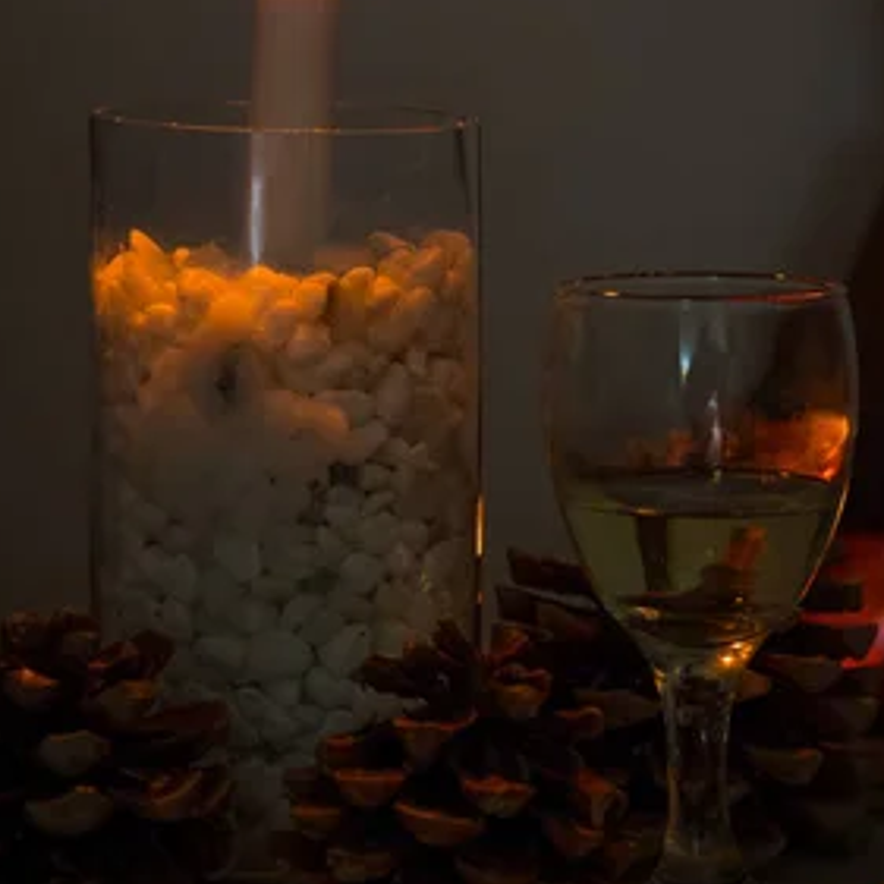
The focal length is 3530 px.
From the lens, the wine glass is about 776 mm away.
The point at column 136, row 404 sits 837 mm from the camera.
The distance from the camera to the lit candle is 848 mm.
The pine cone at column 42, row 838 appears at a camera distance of 757 mm.
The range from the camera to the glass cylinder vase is 819 mm.
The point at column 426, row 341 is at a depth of 837 mm.
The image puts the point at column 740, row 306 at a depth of 782 mm.
